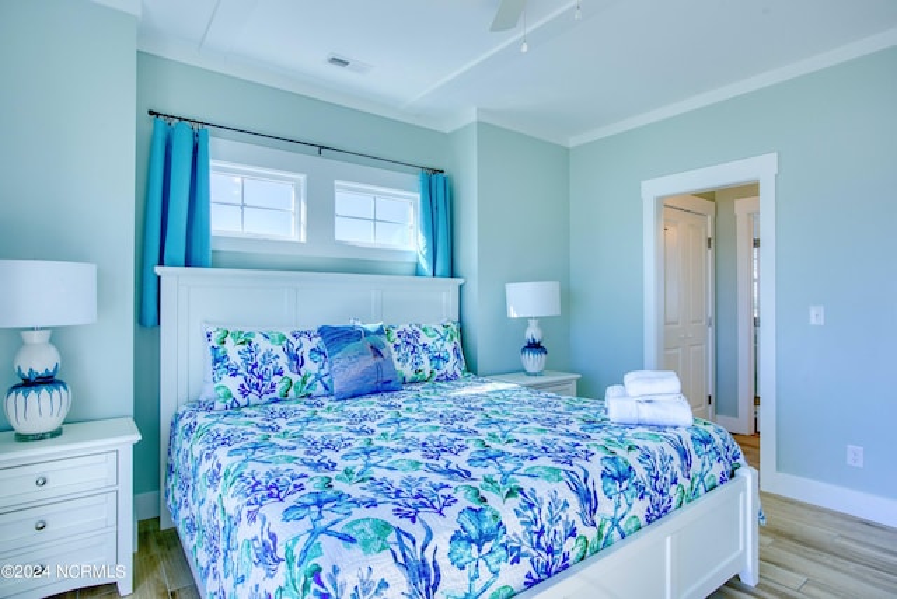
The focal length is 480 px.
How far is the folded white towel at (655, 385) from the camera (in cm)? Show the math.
Endpoints: (622, 384), (680, 381)
Real span ≈ 23.9 cm
Apparent span = √((680 − 622)² + (384 − 381)²) = 58 px
Distance from the camera = focal length × real span ÷ apparent span = 480 × 23.9 ÷ 58 = 197.8 cm
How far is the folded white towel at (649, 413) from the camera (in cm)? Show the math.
Endpoints: (607, 410), (691, 410)
Real span ≈ 34.0 cm
Apparent span = 691 − 607 = 84 px
Distance from the camera = focal length × real span ÷ apparent span = 480 × 34.0 ÷ 84 = 194.3 cm
